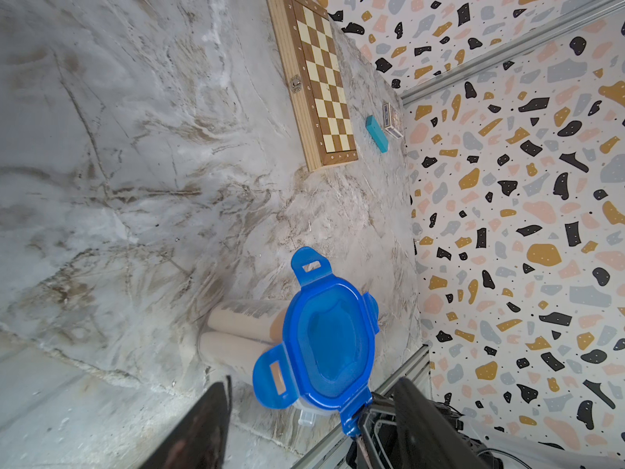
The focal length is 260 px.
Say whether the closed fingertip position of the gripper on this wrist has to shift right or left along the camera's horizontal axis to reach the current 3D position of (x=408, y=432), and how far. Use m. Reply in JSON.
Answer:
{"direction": "right", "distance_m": 0.028}

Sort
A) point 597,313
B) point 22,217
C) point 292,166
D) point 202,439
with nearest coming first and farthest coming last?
point 202,439
point 22,217
point 292,166
point 597,313

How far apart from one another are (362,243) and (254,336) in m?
0.362

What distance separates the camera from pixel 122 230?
0.224 metres

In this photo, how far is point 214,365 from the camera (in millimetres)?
248

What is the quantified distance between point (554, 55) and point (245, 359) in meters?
0.911

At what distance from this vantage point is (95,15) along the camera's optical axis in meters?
0.229

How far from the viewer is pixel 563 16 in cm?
60.7

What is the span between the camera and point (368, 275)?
54.7 centimetres

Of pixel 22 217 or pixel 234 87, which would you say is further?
pixel 234 87

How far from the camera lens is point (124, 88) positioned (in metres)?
0.239

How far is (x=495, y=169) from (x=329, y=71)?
0.536 m

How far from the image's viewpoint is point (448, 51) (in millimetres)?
678

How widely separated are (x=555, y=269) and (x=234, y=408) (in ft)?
2.514

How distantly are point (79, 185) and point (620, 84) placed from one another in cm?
95.9

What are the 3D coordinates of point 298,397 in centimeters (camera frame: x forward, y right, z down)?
(16.1, -0.9, 9.5)

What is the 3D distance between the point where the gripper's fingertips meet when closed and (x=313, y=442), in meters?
0.361

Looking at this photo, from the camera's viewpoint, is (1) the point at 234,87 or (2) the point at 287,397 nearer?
(2) the point at 287,397

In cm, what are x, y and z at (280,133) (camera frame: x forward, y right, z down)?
(38.6, -4.7, -13.6)

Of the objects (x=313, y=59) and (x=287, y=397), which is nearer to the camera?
(x=287, y=397)

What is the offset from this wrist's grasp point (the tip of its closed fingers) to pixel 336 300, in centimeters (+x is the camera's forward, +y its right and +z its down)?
(10.0, 1.7, -0.8)

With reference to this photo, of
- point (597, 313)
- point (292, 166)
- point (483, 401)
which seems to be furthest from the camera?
point (483, 401)

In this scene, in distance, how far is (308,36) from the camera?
0.410 meters

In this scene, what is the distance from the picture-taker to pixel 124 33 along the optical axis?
0.800ft

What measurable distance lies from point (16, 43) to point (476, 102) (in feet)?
2.894

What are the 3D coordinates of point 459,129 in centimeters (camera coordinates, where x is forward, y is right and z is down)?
(76.0, 42.0, -28.0)

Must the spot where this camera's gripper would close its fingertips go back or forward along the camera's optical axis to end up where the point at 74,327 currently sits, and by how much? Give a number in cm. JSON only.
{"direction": "forward", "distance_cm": 10.0}
